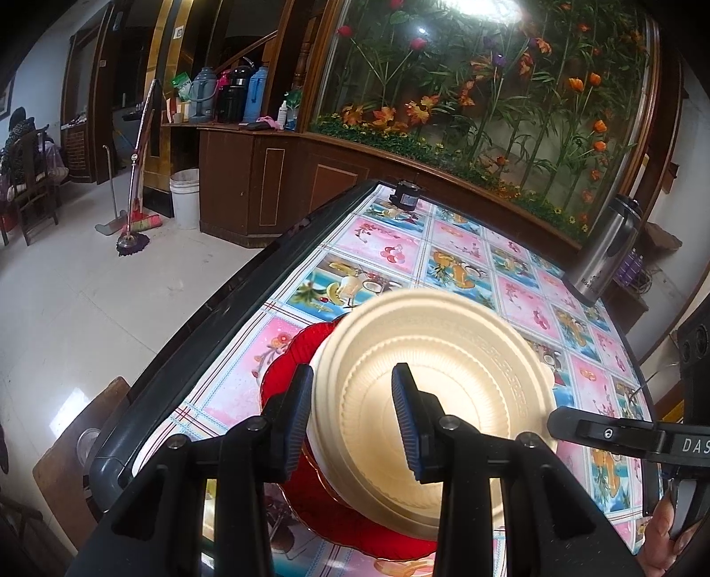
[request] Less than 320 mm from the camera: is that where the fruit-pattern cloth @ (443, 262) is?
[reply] Nope.
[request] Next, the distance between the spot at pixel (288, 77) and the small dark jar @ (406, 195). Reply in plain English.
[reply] ~1255 mm
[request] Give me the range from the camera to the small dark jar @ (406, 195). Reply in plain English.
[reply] That's 582 mm.
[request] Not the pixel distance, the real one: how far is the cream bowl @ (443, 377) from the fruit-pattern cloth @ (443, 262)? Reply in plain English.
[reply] About 325 mm.
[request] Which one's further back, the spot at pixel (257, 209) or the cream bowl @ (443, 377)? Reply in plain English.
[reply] The spot at pixel (257, 209) is farther.
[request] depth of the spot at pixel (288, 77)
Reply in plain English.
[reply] Depth: 1129 mm.
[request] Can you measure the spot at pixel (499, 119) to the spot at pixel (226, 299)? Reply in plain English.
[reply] Roughly 1441 mm.
